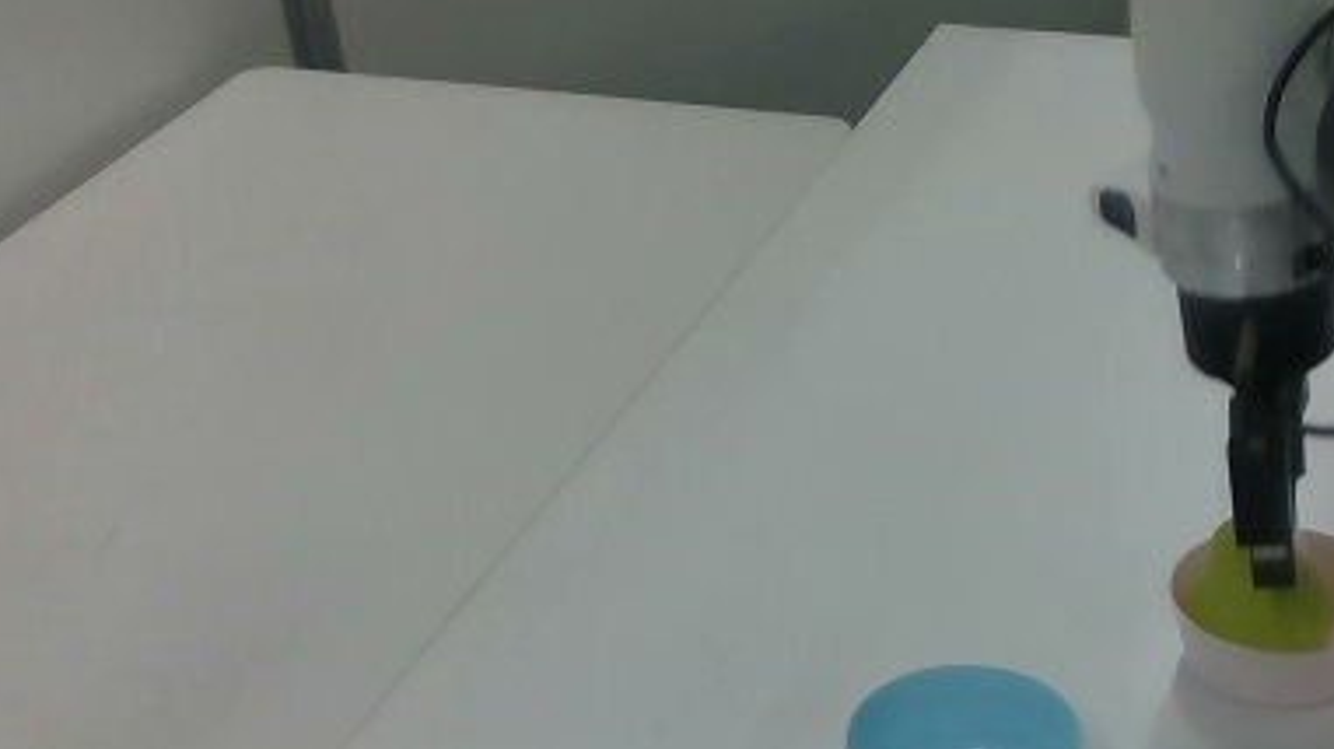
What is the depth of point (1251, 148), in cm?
91.9
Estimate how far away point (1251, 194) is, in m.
0.93
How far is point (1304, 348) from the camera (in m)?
0.99
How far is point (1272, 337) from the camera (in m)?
0.98
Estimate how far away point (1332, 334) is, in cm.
99.9
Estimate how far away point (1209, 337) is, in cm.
99.4
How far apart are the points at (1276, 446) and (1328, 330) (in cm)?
6.1
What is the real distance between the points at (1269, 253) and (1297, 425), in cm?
10.9
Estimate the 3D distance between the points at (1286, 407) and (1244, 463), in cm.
5.0
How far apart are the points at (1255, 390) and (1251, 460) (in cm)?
3.5
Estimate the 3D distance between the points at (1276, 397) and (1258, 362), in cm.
2.2
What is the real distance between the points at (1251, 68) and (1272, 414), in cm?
18.0
